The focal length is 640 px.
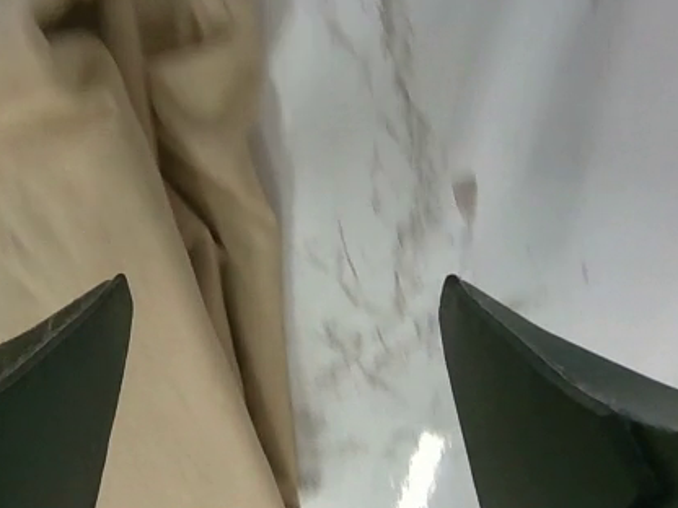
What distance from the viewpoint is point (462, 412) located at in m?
0.138

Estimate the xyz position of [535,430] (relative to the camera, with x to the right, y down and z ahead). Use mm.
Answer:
(29, 26, 97)

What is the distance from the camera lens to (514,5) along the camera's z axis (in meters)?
0.162

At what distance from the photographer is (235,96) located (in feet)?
0.585

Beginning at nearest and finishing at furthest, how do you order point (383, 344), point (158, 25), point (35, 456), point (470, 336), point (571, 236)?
1. point (35, 456)
2. point (470, 336)
3. point (158, 25)
4. point (571, 236)
5. point (383, 344)

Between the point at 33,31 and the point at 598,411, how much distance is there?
0.143 meters

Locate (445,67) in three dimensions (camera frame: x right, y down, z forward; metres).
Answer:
(0.029, -0.051, 0.173)

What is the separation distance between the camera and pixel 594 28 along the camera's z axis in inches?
6.37

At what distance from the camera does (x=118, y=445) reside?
8.86 inches

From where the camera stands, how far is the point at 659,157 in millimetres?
173

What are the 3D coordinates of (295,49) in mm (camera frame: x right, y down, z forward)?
(-12, -58, 178)

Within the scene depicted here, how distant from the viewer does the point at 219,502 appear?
23.5 cm

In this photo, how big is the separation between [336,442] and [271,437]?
0.027 m

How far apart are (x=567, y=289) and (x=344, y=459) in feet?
0.349

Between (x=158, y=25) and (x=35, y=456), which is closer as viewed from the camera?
(x=35, y=456)

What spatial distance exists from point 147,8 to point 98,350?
0.318ft

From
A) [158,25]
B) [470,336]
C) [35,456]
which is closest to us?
[35,456]

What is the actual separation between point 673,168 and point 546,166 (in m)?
0.032

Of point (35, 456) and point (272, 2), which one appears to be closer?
point (35, 456)

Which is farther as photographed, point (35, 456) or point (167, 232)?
point (167, 232)

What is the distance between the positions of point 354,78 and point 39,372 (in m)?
0.119

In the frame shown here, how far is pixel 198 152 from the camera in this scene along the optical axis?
0.591ft

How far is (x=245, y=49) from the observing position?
0.170 metres
